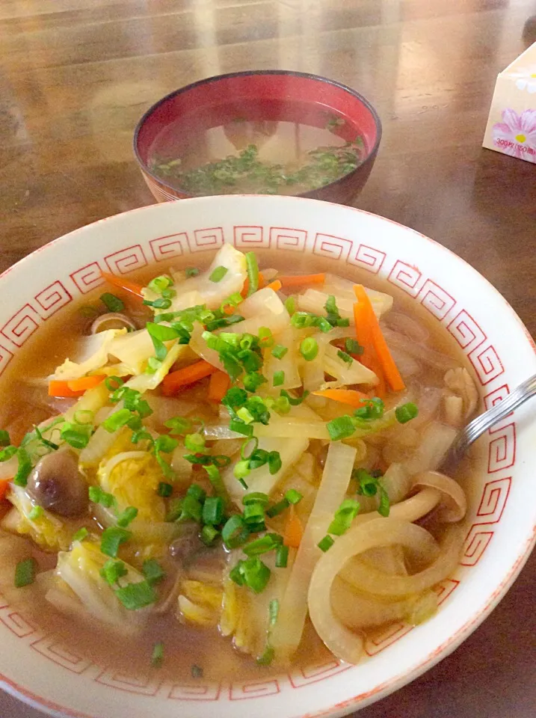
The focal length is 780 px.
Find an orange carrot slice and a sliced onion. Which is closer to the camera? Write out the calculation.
Orange carrot slice: at (377, 339), depth ≈ 29.1 cm
Sliced onion: at (310, 550), depth ≈ 24.3 cm
Compare the depths: 24.3 < 29.1
Closer: sliced onion
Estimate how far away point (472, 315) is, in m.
0.288
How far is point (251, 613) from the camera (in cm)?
24.6
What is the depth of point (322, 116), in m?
0.384
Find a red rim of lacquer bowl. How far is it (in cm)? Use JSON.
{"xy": [274, 87], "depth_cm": 38.7}
